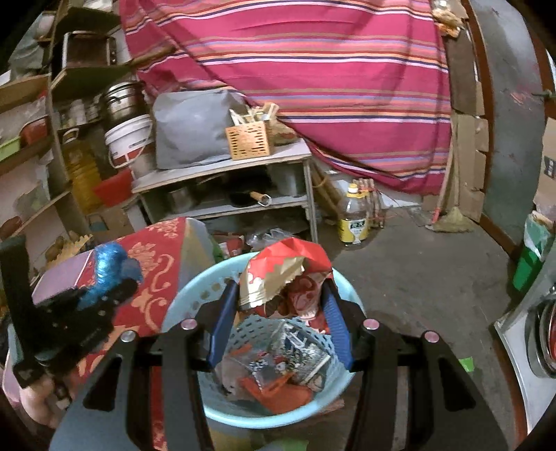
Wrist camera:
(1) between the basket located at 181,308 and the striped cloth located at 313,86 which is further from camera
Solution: the striped cloth
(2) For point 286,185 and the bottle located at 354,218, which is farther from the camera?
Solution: the bottle located at 354,218
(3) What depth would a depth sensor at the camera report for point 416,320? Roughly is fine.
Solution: 654 millimetres
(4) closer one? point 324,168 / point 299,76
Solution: point 299,76
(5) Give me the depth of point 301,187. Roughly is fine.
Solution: 831 millimetres
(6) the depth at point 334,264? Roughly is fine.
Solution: 1000 millimetres
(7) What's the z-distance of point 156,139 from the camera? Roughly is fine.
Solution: 884 millimetres
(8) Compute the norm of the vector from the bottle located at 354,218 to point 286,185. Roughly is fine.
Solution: 392 millimetres
